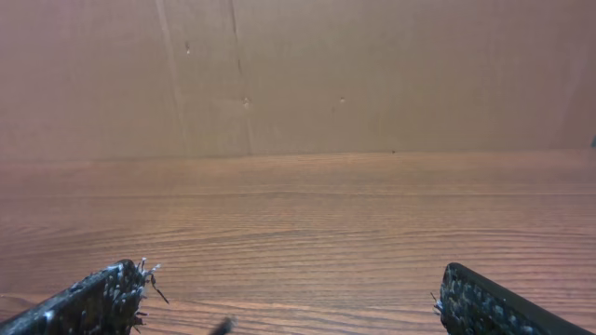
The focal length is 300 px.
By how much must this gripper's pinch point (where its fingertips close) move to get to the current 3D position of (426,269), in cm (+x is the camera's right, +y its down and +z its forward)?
(14.4, 7.8, 23.3)

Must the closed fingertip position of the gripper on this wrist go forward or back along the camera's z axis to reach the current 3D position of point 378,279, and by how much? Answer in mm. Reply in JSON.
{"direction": "forward", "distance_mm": 227}

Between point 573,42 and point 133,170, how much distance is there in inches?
33.21

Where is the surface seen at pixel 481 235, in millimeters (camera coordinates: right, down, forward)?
(229, 86, 368)

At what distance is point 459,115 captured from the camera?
1.884 ft

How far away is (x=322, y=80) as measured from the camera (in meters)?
0.576

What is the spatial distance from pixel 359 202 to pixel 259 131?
0.276m

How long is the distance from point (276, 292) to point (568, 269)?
12.06 inches

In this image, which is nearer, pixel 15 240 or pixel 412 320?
pixel 412 320

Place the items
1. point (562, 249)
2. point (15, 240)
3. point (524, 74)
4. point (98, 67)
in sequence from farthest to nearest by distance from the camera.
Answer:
point (98, 67) → point (524, 74) → point (15, 240) → point (562, 249)

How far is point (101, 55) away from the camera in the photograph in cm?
60.1

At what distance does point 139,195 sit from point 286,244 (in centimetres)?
30.5

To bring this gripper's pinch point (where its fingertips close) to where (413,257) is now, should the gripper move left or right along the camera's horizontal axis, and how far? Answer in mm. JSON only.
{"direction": "right", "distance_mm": 136}

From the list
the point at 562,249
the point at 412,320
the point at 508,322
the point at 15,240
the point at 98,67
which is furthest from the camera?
the point at 98,67

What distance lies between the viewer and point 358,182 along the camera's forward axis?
1.679 feet

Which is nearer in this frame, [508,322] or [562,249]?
[508,322]

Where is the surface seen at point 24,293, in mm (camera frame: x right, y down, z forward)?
(-309, 146, 342)

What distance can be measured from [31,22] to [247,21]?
1.419 ft

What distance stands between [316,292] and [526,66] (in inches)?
21.16

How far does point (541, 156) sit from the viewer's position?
544 millimetres

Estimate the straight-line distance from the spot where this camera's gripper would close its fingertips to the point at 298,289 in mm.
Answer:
242

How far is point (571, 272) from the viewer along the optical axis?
30.9cm

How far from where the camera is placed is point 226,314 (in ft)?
0.979

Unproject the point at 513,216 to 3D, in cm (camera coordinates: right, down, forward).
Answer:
(28.9, 6.7, 39.7)

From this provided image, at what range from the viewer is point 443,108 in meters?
0.572

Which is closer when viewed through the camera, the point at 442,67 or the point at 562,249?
the point at 562,249

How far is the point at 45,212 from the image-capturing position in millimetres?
503
